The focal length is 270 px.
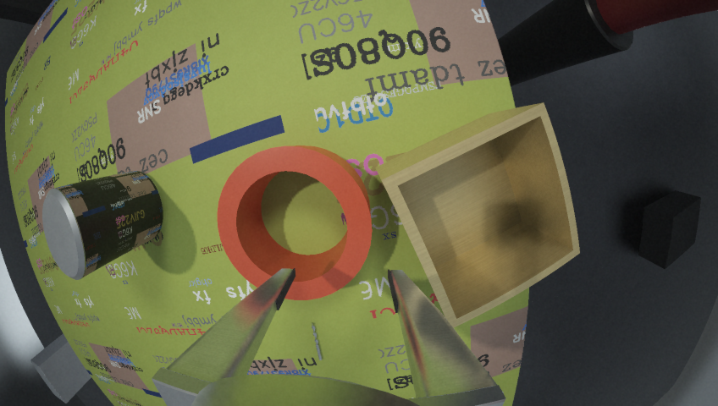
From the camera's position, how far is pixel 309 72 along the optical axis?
7.60 inches

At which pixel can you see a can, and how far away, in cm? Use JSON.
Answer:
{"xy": [100, 220], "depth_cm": 13.6}

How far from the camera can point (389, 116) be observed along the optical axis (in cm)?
20.0

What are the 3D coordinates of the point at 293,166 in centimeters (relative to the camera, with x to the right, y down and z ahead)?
(-4.0, -2.3, 16.1)

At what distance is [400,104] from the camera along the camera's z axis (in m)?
0.20

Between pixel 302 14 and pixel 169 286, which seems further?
pixel 169 286

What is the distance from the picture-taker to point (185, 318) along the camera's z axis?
9.74 inches

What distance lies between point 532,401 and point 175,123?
203.3cm

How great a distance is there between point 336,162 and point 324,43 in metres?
0.11

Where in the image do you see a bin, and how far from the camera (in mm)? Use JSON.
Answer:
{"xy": [486, 209], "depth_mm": 210}

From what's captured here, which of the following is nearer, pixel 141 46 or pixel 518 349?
pixel 141 46

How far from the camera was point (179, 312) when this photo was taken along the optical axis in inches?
9.69

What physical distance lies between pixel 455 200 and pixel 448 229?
0.083ft

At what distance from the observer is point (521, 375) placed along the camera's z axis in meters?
1.06

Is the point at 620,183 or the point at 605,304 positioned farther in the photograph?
the point at 605,304

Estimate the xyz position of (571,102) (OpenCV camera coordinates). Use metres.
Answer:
(0.821, -0.389, 0.773)

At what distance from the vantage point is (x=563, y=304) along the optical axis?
95.9 cm

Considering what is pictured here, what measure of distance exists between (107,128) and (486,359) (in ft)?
1.65

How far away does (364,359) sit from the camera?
250 mm
